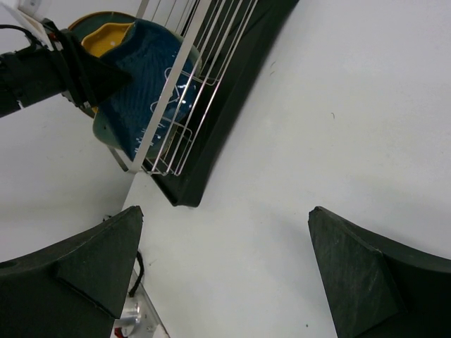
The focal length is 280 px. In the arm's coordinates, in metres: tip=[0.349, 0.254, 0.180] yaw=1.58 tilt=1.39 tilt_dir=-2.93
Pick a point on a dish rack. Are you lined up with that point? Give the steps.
Dish rack: at (232, 33)
Going straight down, the gripper lands at: (371, 250)
Gap right in the image ≈ -0.115 m
Gap up in the image ≈ 0.354 m
Image right, in the arm's axes = (cos(yaw), sin(yaw)) = (cos(1.58), sin(1.58)) = (-0.009, 1.000)
Image up, in the arm's axes = (-sin(yaw), cos(yaw)) = (-1.000, -0.009)
Move = gap right · image right + gap up · image up = -0.115 · (-0.009, 1.000) + 0.354 · (-1.000, -0.009) = (-0.353, -0.118) m
Goal = tip + move = (0.349, 0.254) + (-0.353, -0.118) = (-0.004, 0.136) m
Distance to move = √((-0.353)² + (-0.118)²) = 0.372 m
Lined up (within 0.02 m)? 0.372 ≥ 0.02, so no
